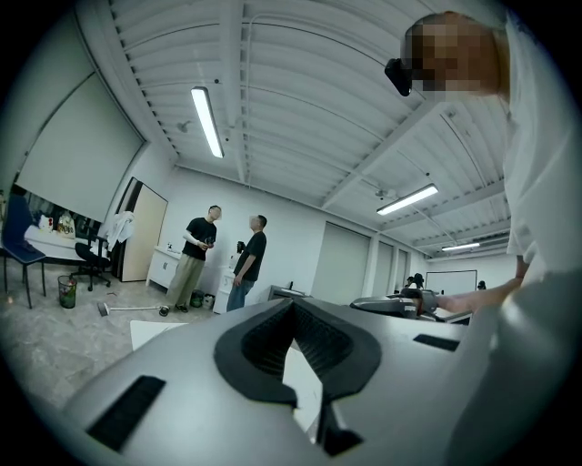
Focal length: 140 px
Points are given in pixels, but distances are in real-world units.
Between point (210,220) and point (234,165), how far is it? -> 59.4 in
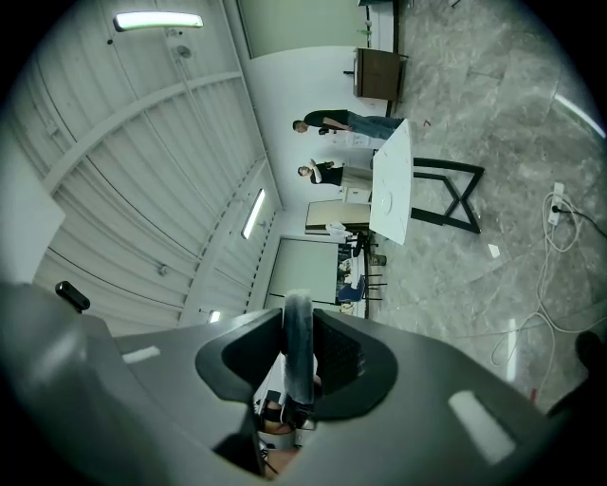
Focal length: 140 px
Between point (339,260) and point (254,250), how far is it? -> 96.6 in
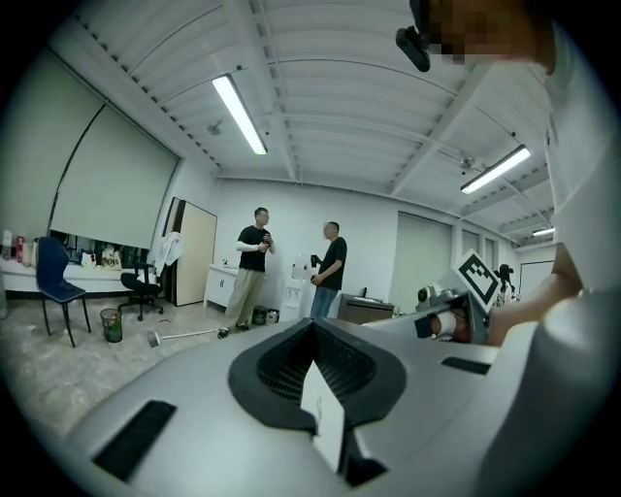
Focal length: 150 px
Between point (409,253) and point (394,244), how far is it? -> 19.4 in
